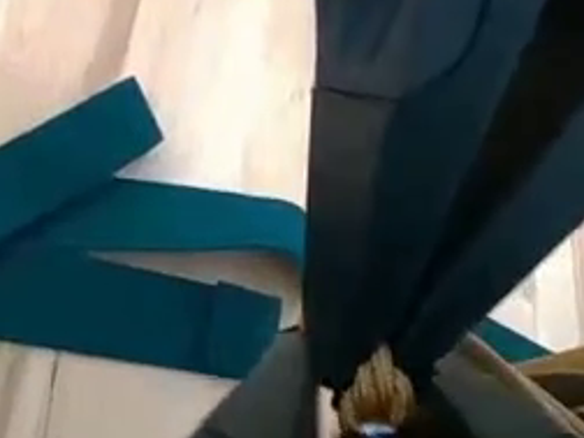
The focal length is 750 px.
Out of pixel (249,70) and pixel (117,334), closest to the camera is pixel (117,334).
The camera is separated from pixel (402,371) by 9.2 centimetres.
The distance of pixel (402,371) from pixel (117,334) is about 12.3 centimetres.
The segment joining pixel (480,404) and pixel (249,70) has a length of 19.4 centimetres.
